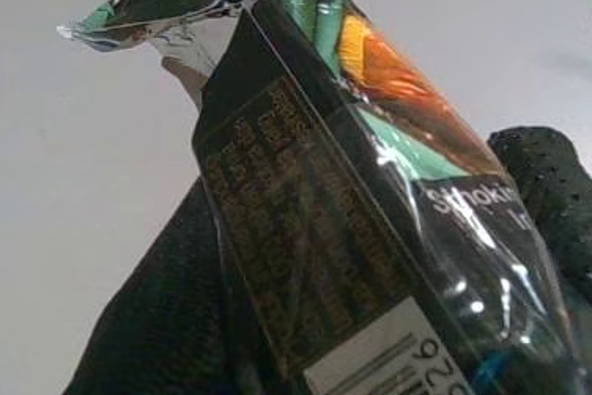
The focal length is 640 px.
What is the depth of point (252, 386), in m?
0.064
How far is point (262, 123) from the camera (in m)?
0.067
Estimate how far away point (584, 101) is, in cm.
24.9
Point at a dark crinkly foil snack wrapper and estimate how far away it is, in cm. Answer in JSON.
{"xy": [413, 337], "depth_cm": 5.6}
